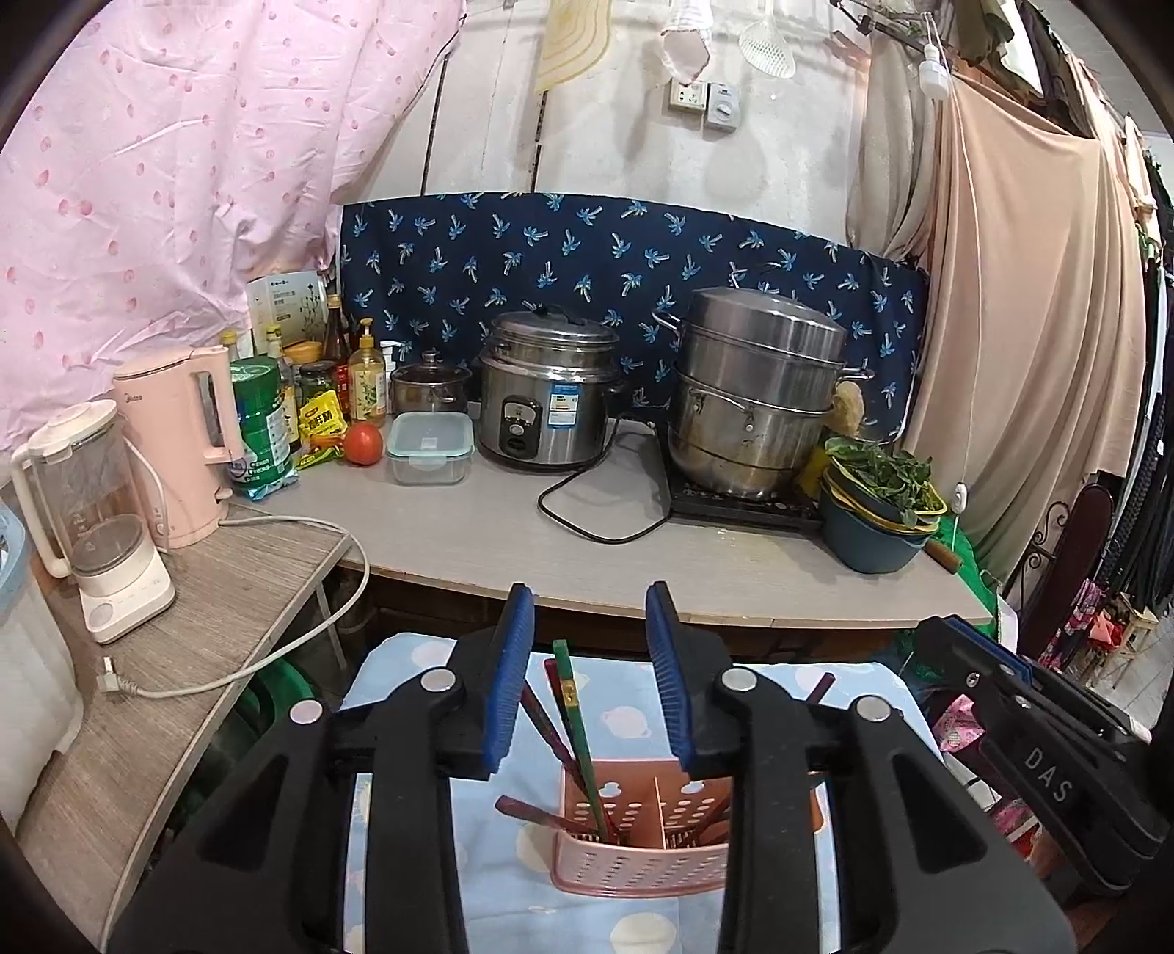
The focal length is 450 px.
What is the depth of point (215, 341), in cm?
60.1
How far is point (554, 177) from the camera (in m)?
0.911
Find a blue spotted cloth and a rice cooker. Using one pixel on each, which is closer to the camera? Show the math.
Blue spotted cloth: at (430, 266), depth: about 92.9 cm
Rice cooker: at (552, 376), depth: about 72.8 cm
Comparison: 72.8 < 92.9
Answer: rice cooker
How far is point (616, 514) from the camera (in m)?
0.718
